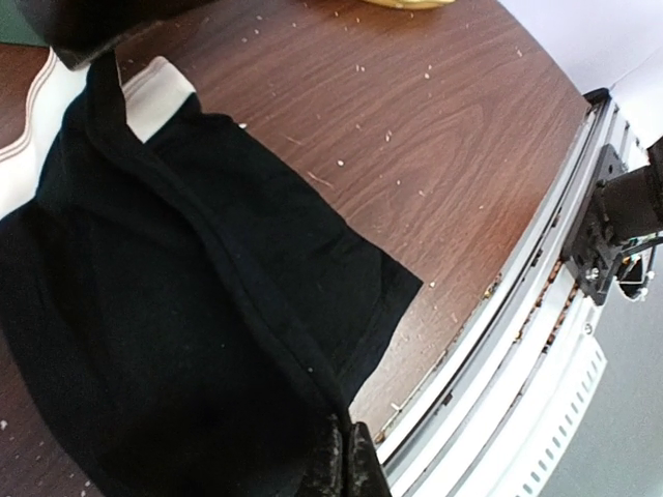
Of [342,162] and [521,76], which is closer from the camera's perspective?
[342,162]

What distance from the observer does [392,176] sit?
0.700 feet

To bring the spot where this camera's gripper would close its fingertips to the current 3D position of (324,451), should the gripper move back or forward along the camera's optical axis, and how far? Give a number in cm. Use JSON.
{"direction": "back", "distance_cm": 1.8}

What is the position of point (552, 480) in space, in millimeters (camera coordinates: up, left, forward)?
(-183, -174, 211)

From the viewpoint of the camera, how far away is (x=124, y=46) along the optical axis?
174mm

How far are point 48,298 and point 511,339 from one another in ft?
0.931

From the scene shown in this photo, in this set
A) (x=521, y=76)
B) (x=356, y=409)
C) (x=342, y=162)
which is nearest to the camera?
(x=356, y=409)

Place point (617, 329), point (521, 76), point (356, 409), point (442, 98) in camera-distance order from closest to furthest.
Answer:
point (356, 409) < point (442, 98) < point (617, 329) < point (521, 76)

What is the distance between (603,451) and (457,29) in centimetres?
43.1

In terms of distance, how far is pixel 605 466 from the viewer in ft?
0.766

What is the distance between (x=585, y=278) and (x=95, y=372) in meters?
0.350

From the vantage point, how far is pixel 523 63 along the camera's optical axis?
0.968 ft

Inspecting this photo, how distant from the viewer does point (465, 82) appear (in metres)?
0.255

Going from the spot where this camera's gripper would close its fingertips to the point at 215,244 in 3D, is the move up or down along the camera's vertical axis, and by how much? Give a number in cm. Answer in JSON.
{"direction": "up", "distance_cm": 5.9}

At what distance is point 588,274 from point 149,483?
0.345 meters

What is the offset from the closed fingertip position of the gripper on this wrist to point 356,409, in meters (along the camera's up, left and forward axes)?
(-0.031, -0.008, 0.087)

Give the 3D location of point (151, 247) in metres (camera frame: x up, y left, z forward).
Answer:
(0.005, 0.093, 0.154)

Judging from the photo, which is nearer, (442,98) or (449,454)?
(449,454)

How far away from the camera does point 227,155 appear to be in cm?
17.7

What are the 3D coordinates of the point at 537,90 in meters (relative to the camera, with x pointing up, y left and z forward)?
(0.173, -0.201, 0.292)

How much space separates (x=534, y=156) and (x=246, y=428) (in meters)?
0.297

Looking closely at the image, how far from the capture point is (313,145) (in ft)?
0.659

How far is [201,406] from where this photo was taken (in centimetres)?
14.7

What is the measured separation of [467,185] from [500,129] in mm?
75

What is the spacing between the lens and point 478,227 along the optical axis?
22.8cm

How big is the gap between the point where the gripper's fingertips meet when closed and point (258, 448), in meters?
0.078

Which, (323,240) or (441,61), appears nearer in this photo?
(323,240)
